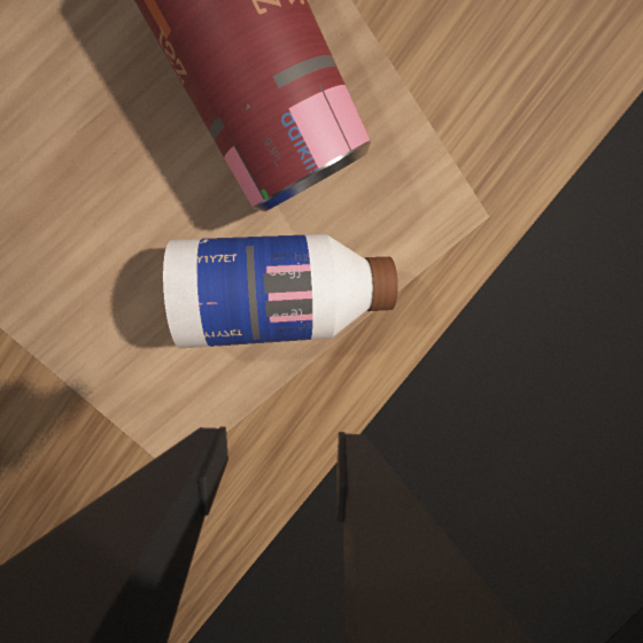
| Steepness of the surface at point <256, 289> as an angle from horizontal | 12 degrees |
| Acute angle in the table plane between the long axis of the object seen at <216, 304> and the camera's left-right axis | 2 degrees |
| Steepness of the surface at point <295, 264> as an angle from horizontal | 35 degrees |
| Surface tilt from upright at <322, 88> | 59 degrees |
